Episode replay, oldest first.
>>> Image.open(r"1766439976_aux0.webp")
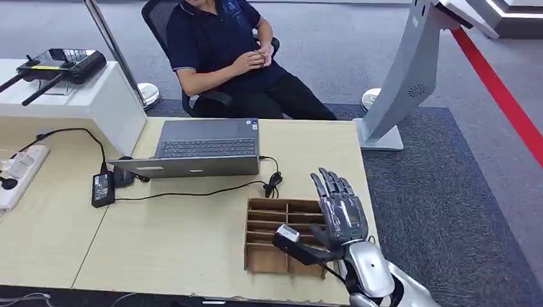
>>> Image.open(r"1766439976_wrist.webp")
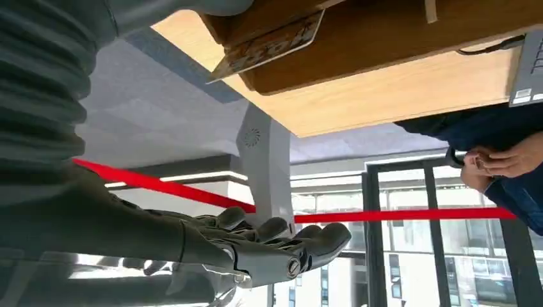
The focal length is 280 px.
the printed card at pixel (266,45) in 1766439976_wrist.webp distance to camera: 5.1 inches
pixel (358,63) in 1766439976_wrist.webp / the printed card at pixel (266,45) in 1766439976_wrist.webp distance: 1.8 inches
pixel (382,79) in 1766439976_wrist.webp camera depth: 15.3 inches
